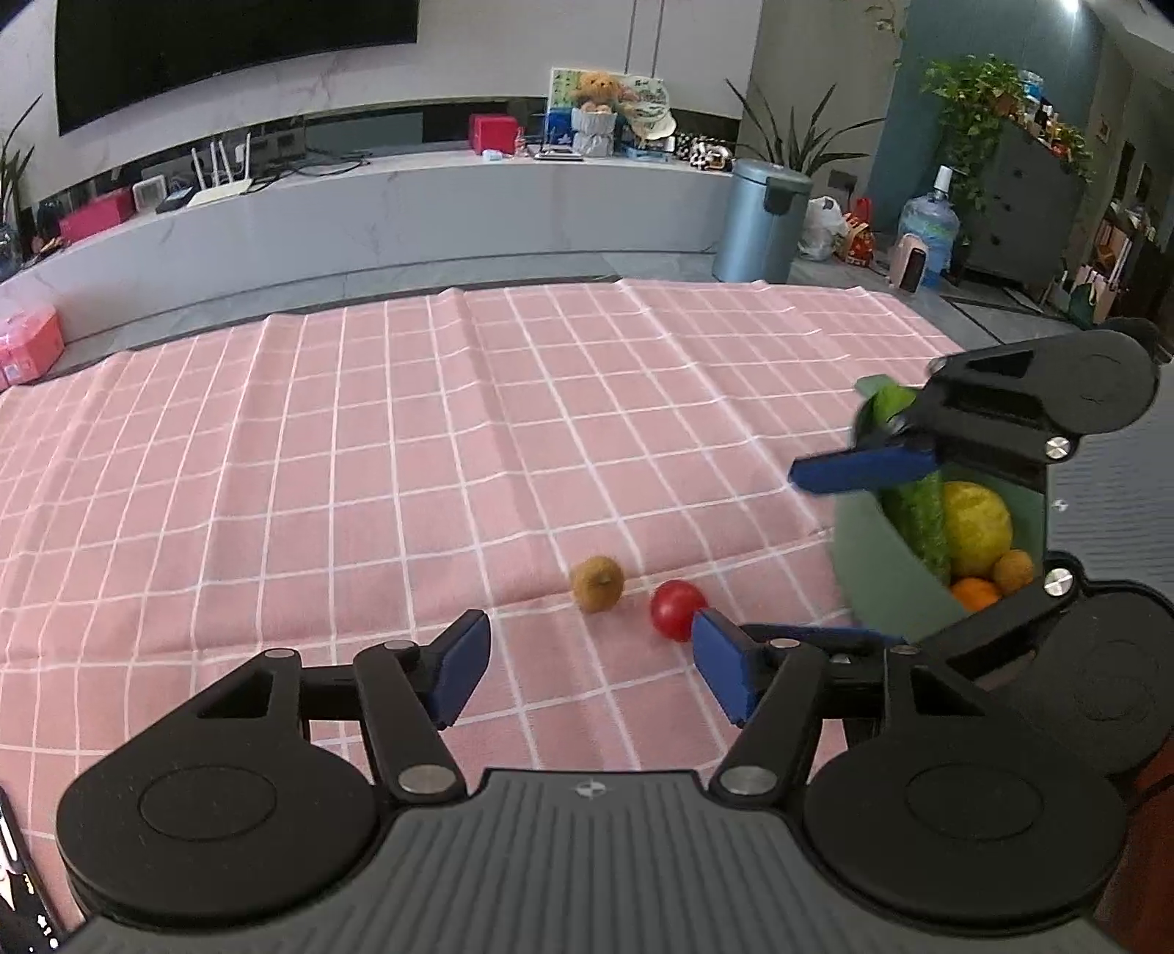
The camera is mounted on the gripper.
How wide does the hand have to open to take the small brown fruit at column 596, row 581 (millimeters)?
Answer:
24 mm
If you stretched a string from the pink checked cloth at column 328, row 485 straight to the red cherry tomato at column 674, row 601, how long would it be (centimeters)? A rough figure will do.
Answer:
20 cm
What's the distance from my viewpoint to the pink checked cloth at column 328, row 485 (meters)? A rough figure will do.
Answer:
0.29 m
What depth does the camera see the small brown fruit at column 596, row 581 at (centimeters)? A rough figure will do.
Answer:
24 cm
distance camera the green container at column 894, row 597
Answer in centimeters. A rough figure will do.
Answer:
21 cm
